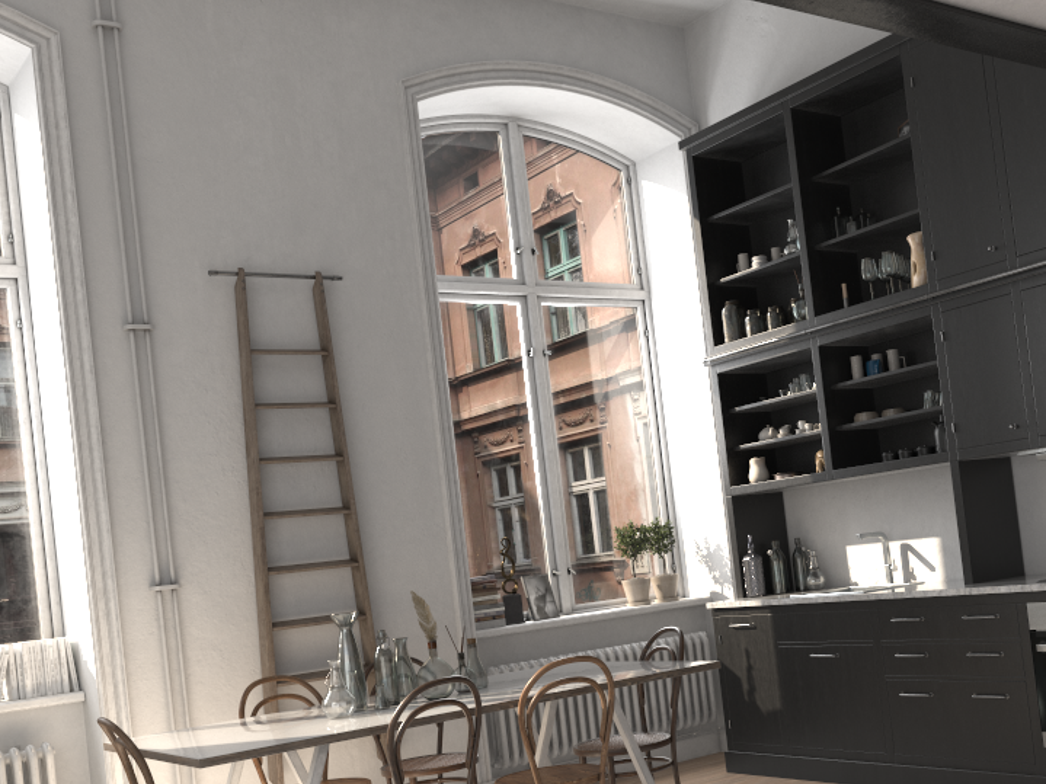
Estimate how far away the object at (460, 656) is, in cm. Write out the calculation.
Opposite edges: (446, 625), (458, 675)
Actual size ≈ 21.5 cm
Size in the image = √((458 - 446)² + (675 - 625)²) = 51 px
Focal length ≈ 1290 px
Depth = focal length × actual size / size in the image = 1290 × 21.5 / 51 = 543.8 cm
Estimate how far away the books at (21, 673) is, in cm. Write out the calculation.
Opposite edges: (18, 642), (22, 699)
Actual size ≈ 24.8 cm
Size in the image = √((22 - 18)² + (699 - 642)²) = 57 px
Depth = focal length × actual size / size in the image = 1290 × 24.8 / 57 = 561.3 cm
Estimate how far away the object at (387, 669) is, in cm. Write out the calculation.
Opposite edges: (383, 630), (386, 708)
Actual size ≈ 31.1 cm
Size in the image = √((386 - 383)² + (708 - 630)²) = 78 px
Depth = focal length × actual size / size in the image = 1290 × 31.1 / 78 = 514.3 cm
